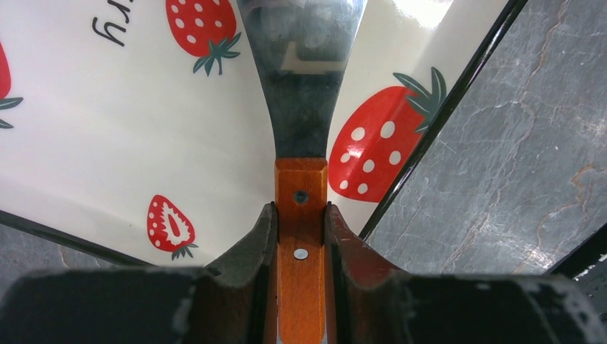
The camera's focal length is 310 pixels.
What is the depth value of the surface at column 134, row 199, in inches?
about 7.3 inches
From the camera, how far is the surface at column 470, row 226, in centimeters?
about 19.0 centimeters
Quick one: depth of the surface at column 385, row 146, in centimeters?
about 16.3 centimeters
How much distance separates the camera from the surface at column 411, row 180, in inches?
about 7.0 inches
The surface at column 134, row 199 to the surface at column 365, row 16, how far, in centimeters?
about 16.4 centimeters
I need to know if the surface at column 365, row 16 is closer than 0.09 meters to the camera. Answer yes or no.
no
